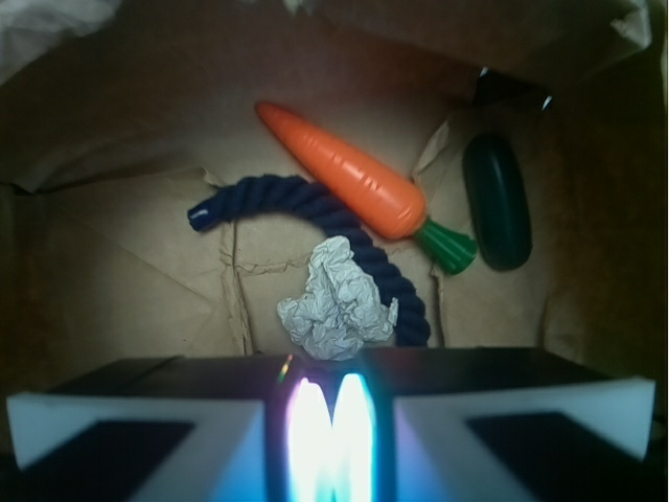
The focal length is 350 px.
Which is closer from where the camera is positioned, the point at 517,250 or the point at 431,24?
the point at 431,24

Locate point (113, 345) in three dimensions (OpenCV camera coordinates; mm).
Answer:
(-106, 47, 175)

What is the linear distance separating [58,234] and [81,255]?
0.055 ft

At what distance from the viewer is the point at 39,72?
0.10 metres

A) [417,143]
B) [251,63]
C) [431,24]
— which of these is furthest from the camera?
[417,143]

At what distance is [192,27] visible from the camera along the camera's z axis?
0.398 feet

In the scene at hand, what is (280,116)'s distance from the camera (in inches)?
6.76

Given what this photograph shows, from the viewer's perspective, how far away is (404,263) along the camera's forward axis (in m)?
0.19

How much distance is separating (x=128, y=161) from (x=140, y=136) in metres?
0.01

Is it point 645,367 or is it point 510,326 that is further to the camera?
point 510,326

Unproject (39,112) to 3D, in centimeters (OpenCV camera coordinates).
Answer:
(-10.6, -5.4, 12.2)

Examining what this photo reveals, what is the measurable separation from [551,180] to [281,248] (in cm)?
14.8

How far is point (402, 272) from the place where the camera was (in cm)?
18.8

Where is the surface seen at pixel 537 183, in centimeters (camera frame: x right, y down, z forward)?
(11.8, -3.8, 17.9)

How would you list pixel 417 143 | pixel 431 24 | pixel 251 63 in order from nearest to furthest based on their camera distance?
pixel 431 24, pixel 251 63, pixel 417 143

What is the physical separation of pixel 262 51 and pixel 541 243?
0.17 metres

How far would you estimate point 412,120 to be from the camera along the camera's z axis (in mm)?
187

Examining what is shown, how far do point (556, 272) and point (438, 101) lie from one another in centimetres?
11.5

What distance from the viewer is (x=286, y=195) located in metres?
0.17

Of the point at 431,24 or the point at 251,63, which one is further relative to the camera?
the point at 251,63

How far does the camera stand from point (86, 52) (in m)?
0.11

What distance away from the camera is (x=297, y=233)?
0.607ft

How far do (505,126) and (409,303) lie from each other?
110 mm
